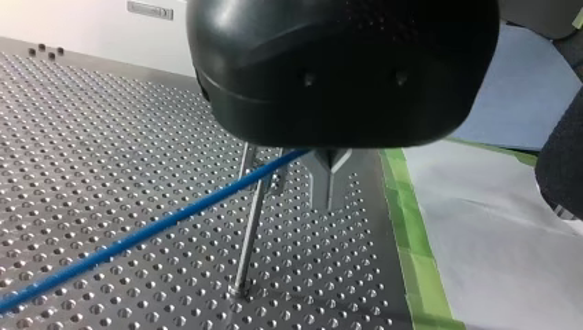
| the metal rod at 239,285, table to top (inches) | 4.2 |
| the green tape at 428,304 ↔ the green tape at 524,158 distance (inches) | 20.2 |
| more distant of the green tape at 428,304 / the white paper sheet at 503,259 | white paper sheet |
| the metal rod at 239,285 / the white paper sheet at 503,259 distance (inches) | 12.7 |
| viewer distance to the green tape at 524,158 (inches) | 30.5 |
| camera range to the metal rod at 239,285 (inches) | 13.5 |
